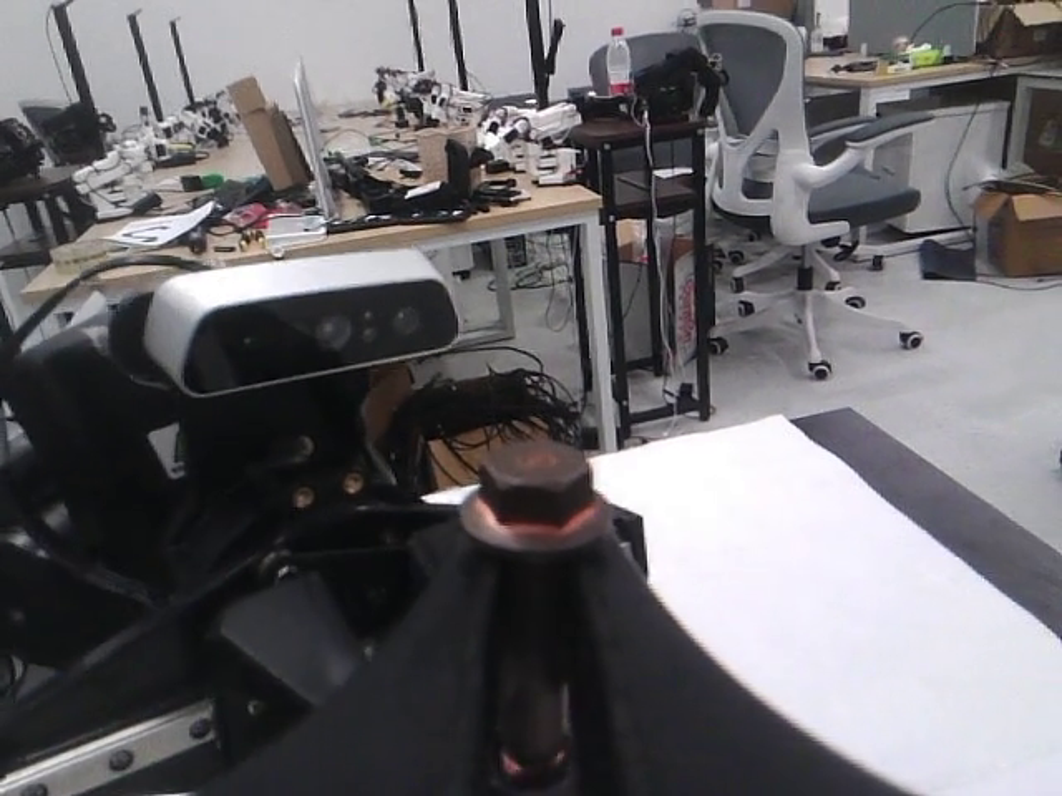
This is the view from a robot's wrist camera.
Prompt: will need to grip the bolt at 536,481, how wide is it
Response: Best guess: 0.015m.

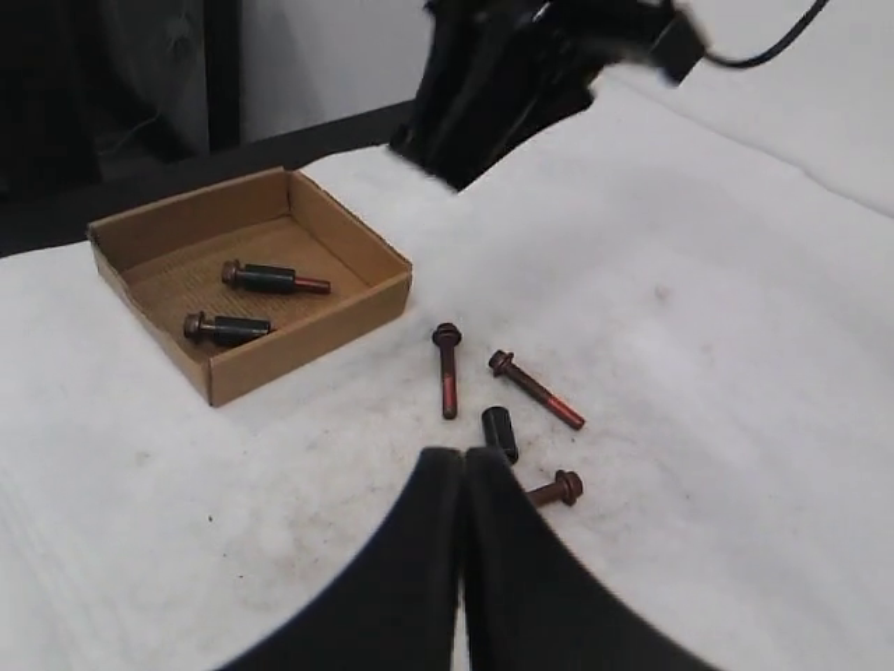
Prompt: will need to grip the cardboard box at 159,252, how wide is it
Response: Best guess: 0.168m.

